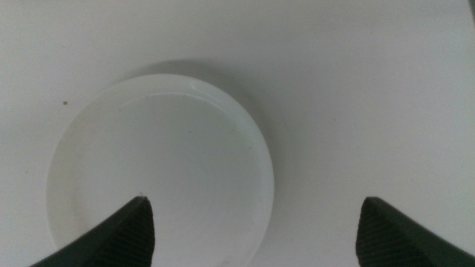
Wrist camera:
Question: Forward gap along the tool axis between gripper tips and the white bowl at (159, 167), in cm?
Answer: roughly 16.1cm

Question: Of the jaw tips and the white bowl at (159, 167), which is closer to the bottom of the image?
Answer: the jaw tips

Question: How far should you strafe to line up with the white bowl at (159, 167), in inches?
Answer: 2.9in left

